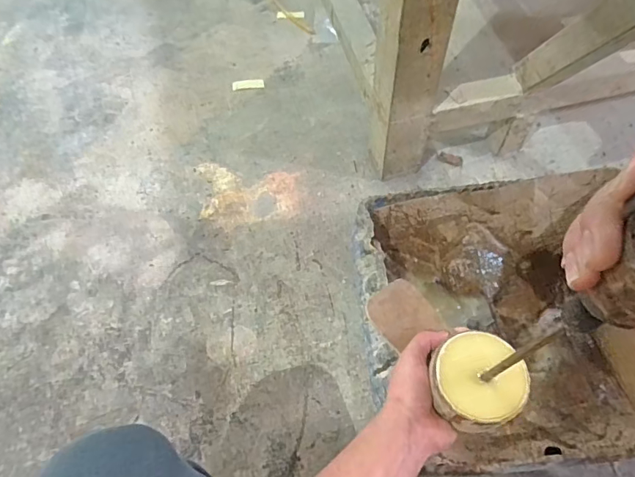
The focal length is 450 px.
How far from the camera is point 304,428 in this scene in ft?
2.053

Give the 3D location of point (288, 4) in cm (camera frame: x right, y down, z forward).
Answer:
(-7.1, -57.3, 109.8)

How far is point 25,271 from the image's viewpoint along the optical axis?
30.22 inches

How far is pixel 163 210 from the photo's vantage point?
32.21 inches

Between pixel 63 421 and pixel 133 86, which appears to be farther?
pixel 133 86

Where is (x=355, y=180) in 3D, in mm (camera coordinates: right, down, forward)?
(71, -107, 832)

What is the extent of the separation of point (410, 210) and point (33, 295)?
0.630 metres

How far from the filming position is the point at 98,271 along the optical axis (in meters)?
0.761

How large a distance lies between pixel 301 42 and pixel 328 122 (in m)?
0.255

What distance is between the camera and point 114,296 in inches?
29.03

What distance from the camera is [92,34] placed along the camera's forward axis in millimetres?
1074

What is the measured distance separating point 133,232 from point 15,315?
0.733ft

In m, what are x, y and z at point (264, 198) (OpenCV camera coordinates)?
(-0.098, -0.073, 0.824)

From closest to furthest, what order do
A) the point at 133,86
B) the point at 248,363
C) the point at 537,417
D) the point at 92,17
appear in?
the point at 537,417 < the point at 248,363 < the point at 133,86 < the point at 92,17

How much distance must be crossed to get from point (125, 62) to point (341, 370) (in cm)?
83.9

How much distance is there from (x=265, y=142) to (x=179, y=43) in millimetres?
384

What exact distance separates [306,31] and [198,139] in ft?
1.282

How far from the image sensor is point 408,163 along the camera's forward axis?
0.807 meters

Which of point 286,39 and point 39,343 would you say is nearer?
point 39,343

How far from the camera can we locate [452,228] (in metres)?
0.691

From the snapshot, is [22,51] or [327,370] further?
[22,51]

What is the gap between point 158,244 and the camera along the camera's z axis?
78.4cm

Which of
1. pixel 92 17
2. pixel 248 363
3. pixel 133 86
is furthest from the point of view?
pixel 92 17
